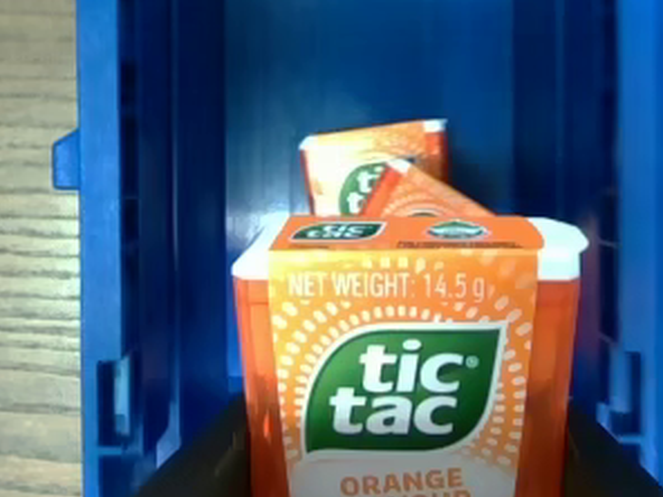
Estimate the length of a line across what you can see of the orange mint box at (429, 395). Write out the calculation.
True size ≈ 3.5 cm
Edge pixels: (247, 395), (565, 395)
Size in the image = 565 - 247 = 318 px
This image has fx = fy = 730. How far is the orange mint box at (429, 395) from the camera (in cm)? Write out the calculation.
Depth = focal length · true size / size in the image = 730 · 3.5 / 318 = 8.0 cm
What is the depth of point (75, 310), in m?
0.202
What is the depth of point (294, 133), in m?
0.203
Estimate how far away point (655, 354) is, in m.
0.122
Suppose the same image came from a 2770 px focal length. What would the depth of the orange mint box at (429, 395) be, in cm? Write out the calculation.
Depth = focal length · true size / size in the image = 2770 · 3.5 / 318 = 30.5 cm
